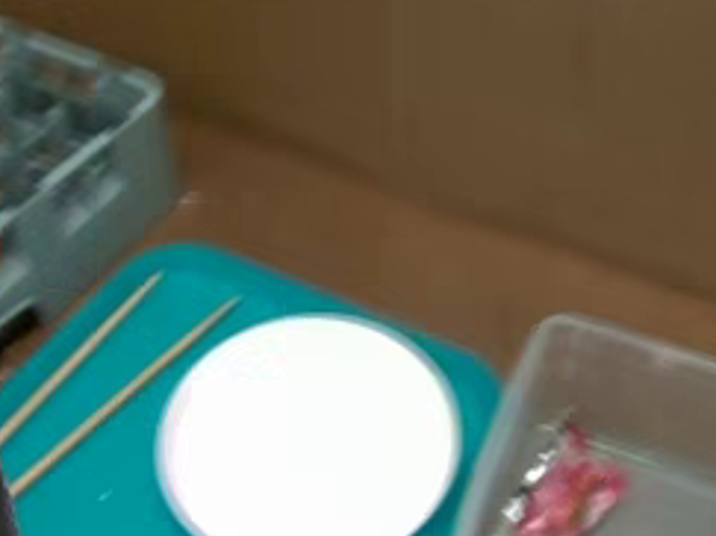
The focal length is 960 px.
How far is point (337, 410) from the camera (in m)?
0.64
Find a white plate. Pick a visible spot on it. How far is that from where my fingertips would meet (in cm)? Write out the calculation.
Where the fingertips would meet: pixel (463, 502), depth ≈ 9.5 cm
White plate: pixel (307, 449), depth ≈ 61.3 cm
Ahead = object depth - fingertip depth = 61.3 - 9.5 = 51.8 cm
Right of the fingertips ≈ -10.1 cm
Down from the fingertips ≈ 15.6 cm
Distance = √(ahead² + right² + down²) = √(51.8² + (-10.1)² + 15.6²) = 55.0 cm
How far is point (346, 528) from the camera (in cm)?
57.3
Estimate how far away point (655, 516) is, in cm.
59.9
